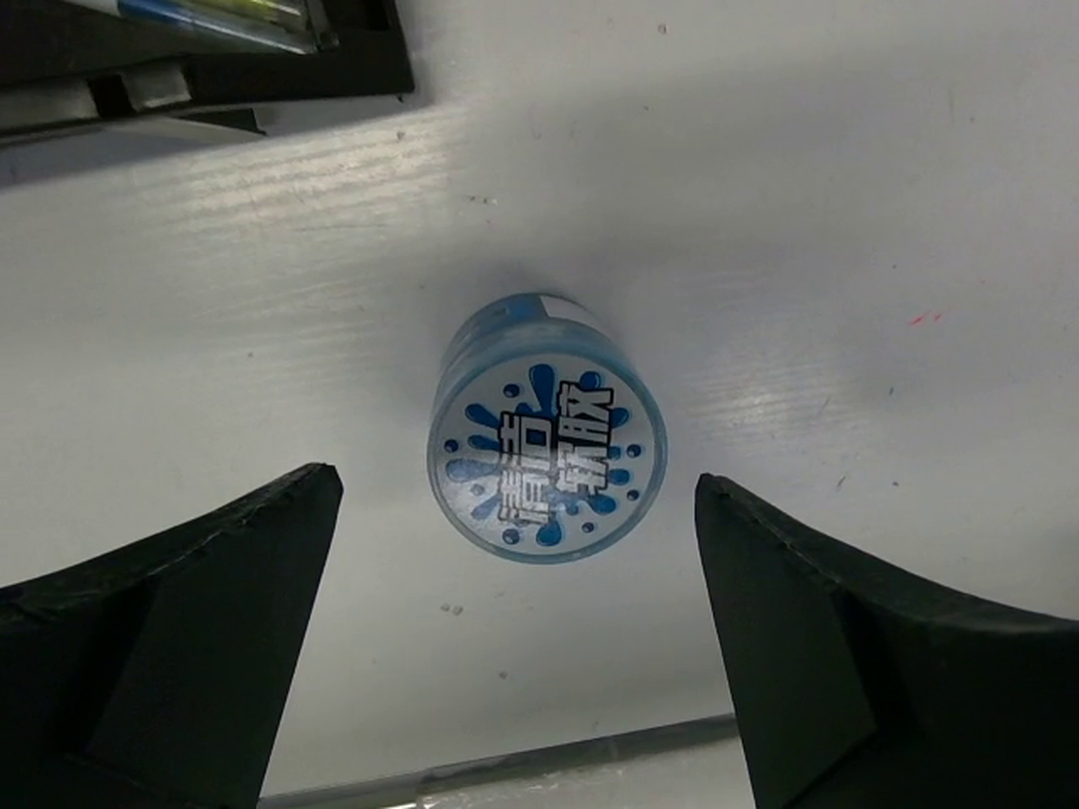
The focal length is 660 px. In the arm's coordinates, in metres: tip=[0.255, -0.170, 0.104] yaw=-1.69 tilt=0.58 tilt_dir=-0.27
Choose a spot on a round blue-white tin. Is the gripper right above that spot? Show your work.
Round blue-white tin: at (548, 437)
Going straight down, the gripper lands at: (507, 448)
Error right in the image ≈ 0.011 m
Error up in the image ≈ 0.003 m
Image right, in the arm's axes = (cos(yaw), sin(yaw)) = (cos(-1.69), sin(-1.69)) = (-0.119, -0.993)
Image up, in the arm's axes = (-sin(yaw), cos(yaw)) = (0.993, -0.119)
Move = error right · image right + error up · image up = 0.011 · (-0.119, -0.993) + 0.003 · (0.993, -0.119) = (0.002, -0.011) m
Goal = tip + move = (0.255, -0.170) + (0.002, -0.011) = (0.257, -0.181) m
Length of the move = √(0.002² + (-0.011)²) = 0.011 m
Lined up (within 0.02 m)? 0.011 < 0.02, so yes
